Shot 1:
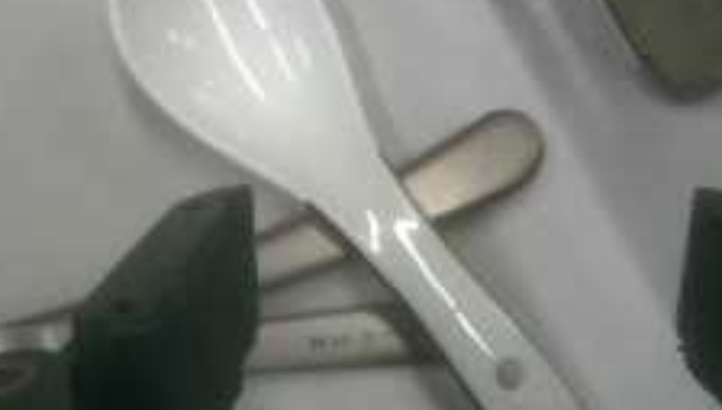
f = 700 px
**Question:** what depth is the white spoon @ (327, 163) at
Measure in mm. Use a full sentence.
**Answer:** Seen from the camera, the white spoon @ (327, 163) lies at a depth of 142 mm.

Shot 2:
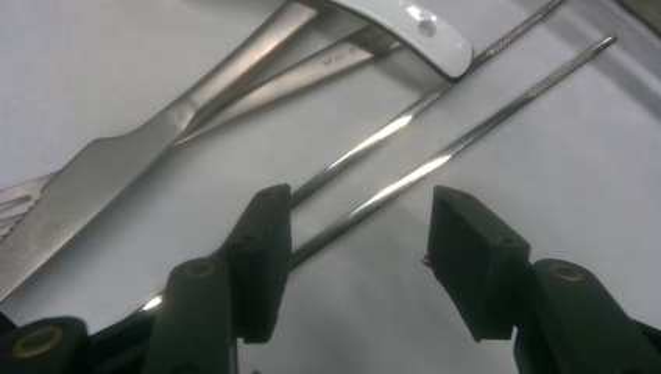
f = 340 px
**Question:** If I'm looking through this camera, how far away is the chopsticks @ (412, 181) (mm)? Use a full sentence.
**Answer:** The chopsticks @ (412, 181) have a depth from the camera of 129 mm.

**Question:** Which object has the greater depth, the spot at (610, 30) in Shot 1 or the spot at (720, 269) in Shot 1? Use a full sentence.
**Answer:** From the camera's viewpoint, the farther of the spot at (610, 30) in Shot 1 and the spot at (720, 269) in Shot 1 is the spot at (610, 30) in Shot 1.

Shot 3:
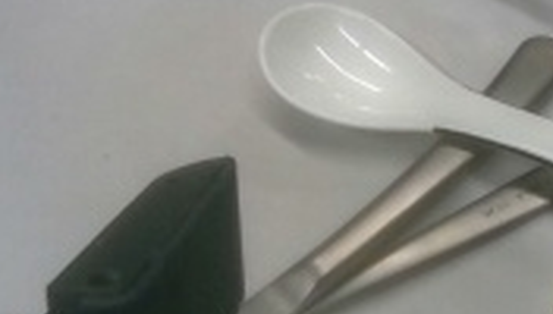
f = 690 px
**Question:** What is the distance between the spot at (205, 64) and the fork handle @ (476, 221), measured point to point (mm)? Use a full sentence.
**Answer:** Between the spot at (205, 64) and the fork handle @ (476, 221), the distance is 117 mm.

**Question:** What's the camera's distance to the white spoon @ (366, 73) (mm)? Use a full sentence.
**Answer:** In camera coordinates, the white spoon @ (366, 73) has a depth of 216 mm.

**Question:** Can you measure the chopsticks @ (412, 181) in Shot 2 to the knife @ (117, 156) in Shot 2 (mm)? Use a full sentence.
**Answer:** Between the chopsticks @ (412, 181) in Shot 2 and the knife @ (117, 156) in Shot 2, the distance is 105 mm.

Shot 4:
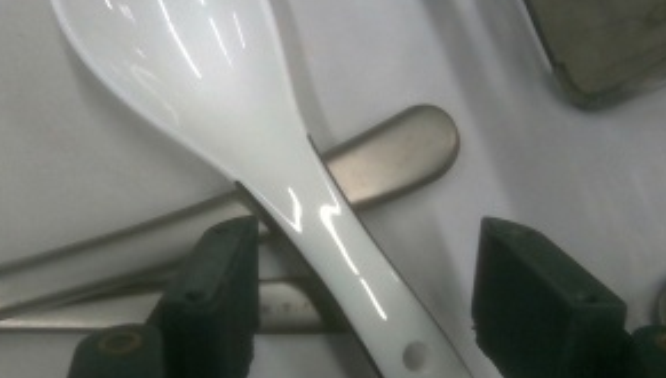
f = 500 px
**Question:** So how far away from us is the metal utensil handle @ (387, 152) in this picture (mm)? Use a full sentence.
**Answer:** The metal utensil handle @ (387, 152) lies at roughly 117 mm from the camera.

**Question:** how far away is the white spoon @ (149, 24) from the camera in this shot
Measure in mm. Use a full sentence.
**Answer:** The z-distance from the camera to the white spoon @ (149, 24) is 108 mm.

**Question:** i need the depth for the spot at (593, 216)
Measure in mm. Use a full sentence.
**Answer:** Relative to the camera, the spot at (593, 216) sits at a depth of 124 mm.

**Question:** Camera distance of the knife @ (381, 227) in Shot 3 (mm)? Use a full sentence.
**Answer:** The knife @ (381, 227) in Shot 3 is at a depth of 188 mm.

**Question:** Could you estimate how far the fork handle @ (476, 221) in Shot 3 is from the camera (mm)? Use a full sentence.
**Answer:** The fork handle @ (476, 221) in Shot 3 is at a depth of 187 mm.

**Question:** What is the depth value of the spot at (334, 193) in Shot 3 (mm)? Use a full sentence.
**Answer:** From where the picture was taken, the spot at (334, 193) in Shot 3 is about 210 mm away.

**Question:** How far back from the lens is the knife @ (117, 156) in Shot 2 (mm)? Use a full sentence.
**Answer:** Looking through the camera, the knife @ (117, 156) in Shot 2 is about 116 mm away.

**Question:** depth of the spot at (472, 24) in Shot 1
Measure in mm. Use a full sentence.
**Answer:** The distance between the lens and the spot at (472, 24) in Shot 1 is 163 mm.

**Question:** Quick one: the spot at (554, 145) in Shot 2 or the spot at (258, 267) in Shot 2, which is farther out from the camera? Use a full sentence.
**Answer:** Of the spot at (258, 267) in Shot 2 and the spot at (554, 145) in Shot 2, the camera is farther from the spot at (554, 145) in Shot 2.

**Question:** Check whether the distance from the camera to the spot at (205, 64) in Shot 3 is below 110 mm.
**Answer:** No.

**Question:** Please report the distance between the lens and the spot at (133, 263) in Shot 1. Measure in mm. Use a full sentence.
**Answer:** The spot at (133, 263) in Shot 1 has a depth from the camera of 80 mm.

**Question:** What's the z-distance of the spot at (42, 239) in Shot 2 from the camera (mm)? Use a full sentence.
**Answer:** By my estimate, the spot at (42, 239) in Shot 2 is 113 mm from the camera.

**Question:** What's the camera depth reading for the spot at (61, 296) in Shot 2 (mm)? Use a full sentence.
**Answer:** By my estimate, the spot at (61, 296) in Shot 2 is 127 mm from the camera.

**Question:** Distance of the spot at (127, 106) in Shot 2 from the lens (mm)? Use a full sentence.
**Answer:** The spot at (127, 106) in Shot 2 has a depth from the camera of 131 mm.

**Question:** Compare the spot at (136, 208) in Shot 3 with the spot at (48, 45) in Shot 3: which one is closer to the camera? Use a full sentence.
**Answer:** Between the spot at (136, 208) in Shot 3 and the spot at (48, 45) in Shot 3, the one closer to the camera is the spot at (136, 208) in Shot 3.

